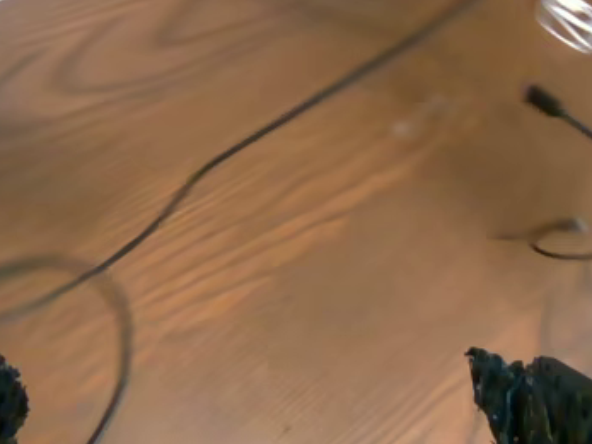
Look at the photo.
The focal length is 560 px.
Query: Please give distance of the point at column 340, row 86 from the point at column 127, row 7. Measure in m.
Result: around 0.228 m
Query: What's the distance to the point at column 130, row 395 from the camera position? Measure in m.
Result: around 0.410 m
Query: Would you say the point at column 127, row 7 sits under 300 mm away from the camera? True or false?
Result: false
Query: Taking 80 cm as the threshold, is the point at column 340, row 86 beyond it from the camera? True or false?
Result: false
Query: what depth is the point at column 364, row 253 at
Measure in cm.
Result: around 51.3 cm
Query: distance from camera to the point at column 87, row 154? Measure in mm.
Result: around 463 mm
